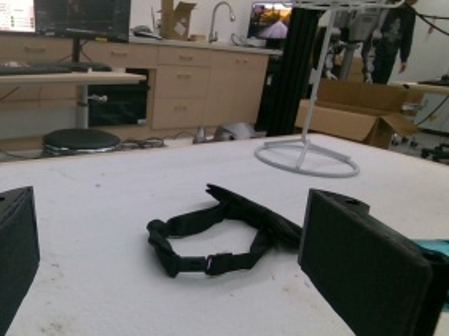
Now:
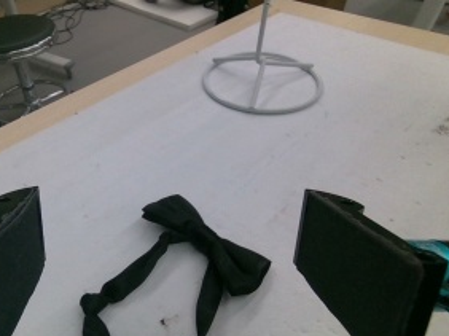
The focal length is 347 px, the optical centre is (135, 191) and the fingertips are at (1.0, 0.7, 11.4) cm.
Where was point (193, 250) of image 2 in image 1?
[245, 225]
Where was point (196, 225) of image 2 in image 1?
[251, 203]
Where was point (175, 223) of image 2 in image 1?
[234, 198]
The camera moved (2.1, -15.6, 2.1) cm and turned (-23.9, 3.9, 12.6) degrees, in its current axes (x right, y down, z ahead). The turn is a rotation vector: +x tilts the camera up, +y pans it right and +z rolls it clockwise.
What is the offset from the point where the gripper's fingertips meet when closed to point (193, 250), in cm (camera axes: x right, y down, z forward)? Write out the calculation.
In image 1: (245, 225)
Lens distortion: small
With the camera's turn undone = (245, 225) rotated by (23.9, -3.9, -12.6) degrees = (214, 54)
Parallax in y = 54 - 250 = -196 px
Pixels from centre = 54 - 191 = -137 px
Depth = (focal length * move down - pixels from centre * move ahead) / parallax = (347 * (-15.6) - (-137) * 2.1) / (-196) = (-5413.2 - (-287.7)) / (-196) = -5125.5 / (-196) = 26.2 cm
Right of the camera = (x - centre x) * depth / focal length = (193 - 135) * 26.2 / 347 = 4.4 cm
Down from the camera = (y - centre y) * depth / focal length = (250 - 191) * 26.2 / 347 = 4.5 cm
From the fingertips = (right, down, depth) - fingertips = (4.4, 4.5, 26.2) - (1.0, 0.7, 11.4) = (3.4, 3.8, 14.8) cm
If I closed now, would that point be between the fingertips? no
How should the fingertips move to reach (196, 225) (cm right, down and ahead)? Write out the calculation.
In image 1: (251, 203)
Lens distortion: small
With the camera's turn undone = (251, 203) rotated by (23.9, -3.9, -12.6) degrees = (218, 28)
Parallax in y = 28 - 225 = -197 px
Pixels from centre = 28 - 191 = -163 px
Depth = (focal length * move down - pixels from centre * move ahead) / parallax = (347 * (-15.6) - (-163) * 2.1) / (-197) = (-5413.2 - (-342.3)) / (-197) = -5070.9 / (-197) = 25.7 cm
Right of the camera = (x - centre x) * depth / focal length = (196 - 135) * 25.7 / 347 = 4.5 cm
Down from the camera = (y - centre y) * depth / focal length = (225 - 191) * 25.7 / 347 = 2.5 cm
From the fingertips = (right, down, depth) - fingertips = (4.5, 2.5, 25.7) - (1.0, 0.7, 11.4) = (3.5, 1.8, 14.3) cm
If I closed now, would that point be between the fingertips? no
